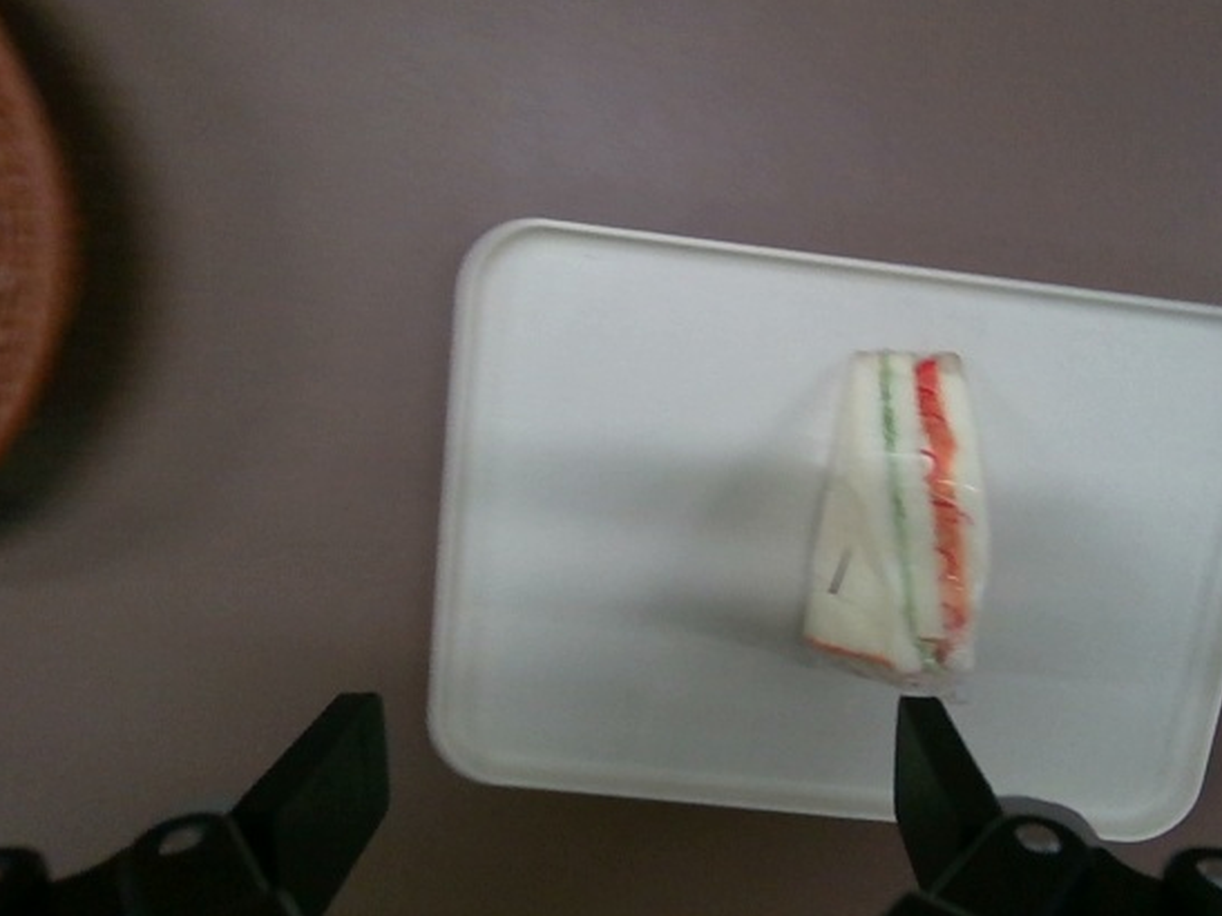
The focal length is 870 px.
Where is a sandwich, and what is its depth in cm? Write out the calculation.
Location: (903, 546)
Endpoints: (879, 675), (933, 356)
Size in the image = √((933 − 879)² + (675 − 356)²) = 324 px
Real size ≈ 15.1 cm
Depth = focal length × real size / size in the image = 870 × 15.1 / 324 = 40.5 cm
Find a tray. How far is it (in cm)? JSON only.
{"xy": [617, 530], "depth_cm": 40.2}
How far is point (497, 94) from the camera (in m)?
0.370
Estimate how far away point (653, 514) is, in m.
0.401
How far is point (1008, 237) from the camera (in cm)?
38.6
